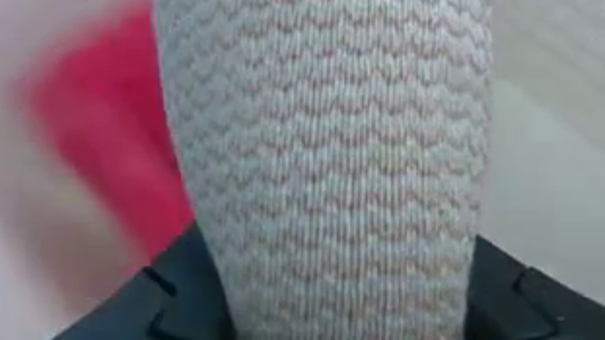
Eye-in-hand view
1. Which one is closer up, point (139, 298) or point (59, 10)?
point (139, 298)
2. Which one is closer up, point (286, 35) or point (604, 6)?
point (286, 35)
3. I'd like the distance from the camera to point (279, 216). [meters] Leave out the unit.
0.07
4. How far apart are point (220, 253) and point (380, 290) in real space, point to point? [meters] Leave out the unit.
0.02
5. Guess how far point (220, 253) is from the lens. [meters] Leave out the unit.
0.07
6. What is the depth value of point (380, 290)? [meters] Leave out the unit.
0.07
